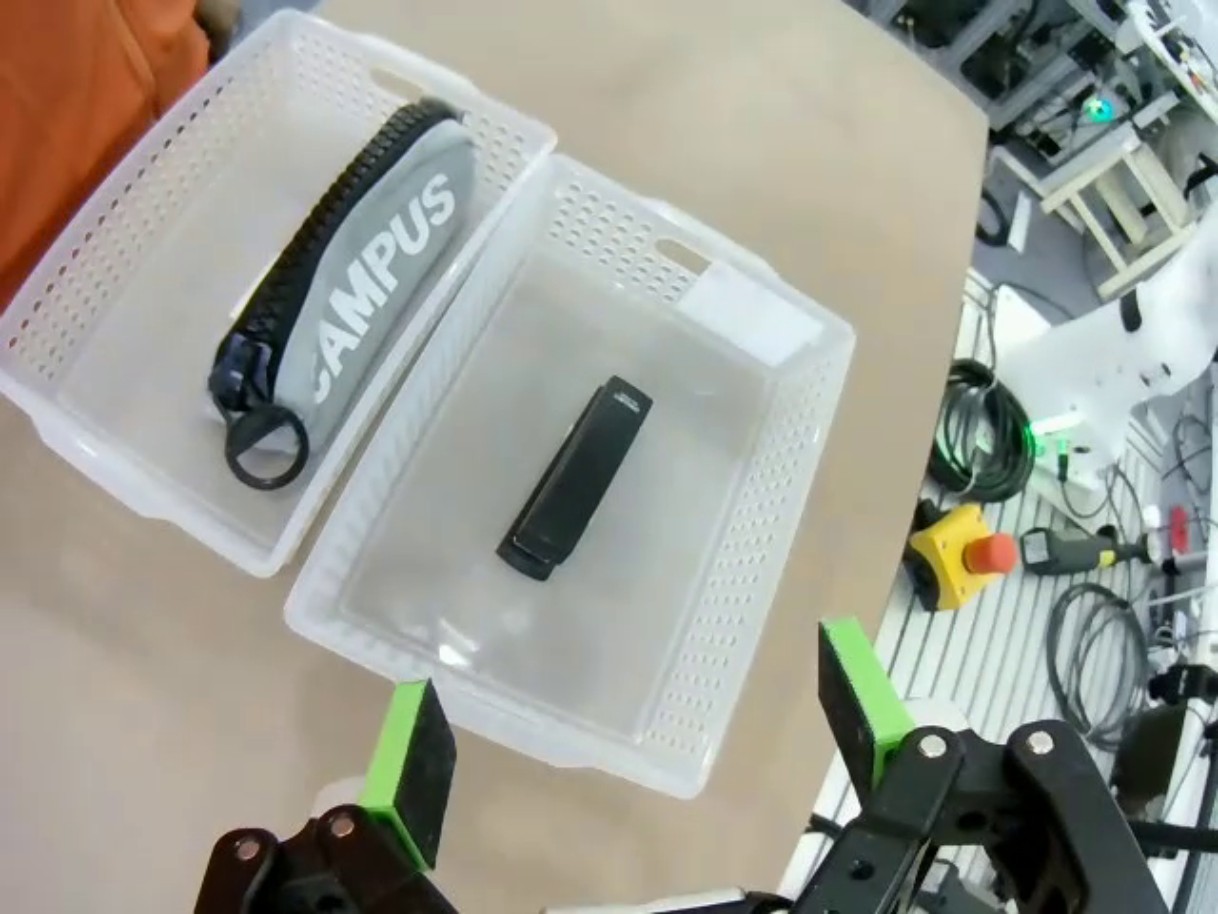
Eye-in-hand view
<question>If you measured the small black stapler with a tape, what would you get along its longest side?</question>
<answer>0.120m</answer>
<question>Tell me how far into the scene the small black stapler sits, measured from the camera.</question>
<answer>0.355m</answer>
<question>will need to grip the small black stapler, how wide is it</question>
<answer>0.033m</answer>
